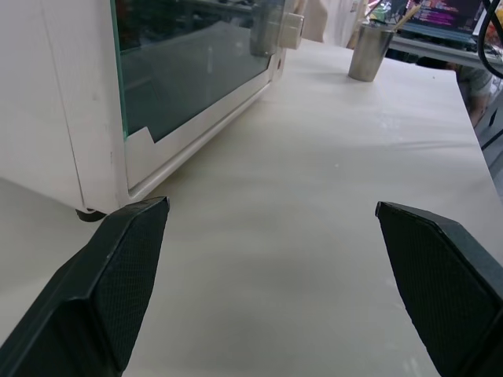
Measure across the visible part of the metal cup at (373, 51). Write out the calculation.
Physical size ≈ 4.7 cm
Endpoints: (356, 47), (385, 55)
Size in pixels = √((385 − 356)² + (55 − 47)²) = 30 px
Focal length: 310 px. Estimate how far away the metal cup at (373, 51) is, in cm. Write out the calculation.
Depth = focal length × physical size / size in pixels = 310 × 4.7 / 30 = 48.6 cm
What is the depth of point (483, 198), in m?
0.248
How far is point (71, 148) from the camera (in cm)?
13.8
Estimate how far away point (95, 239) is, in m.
0.069
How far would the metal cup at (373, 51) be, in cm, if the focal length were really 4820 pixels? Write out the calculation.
Depth = focal length × physical size / size in pixels = 4820 × 4.7 / 30 = 755.1 cm
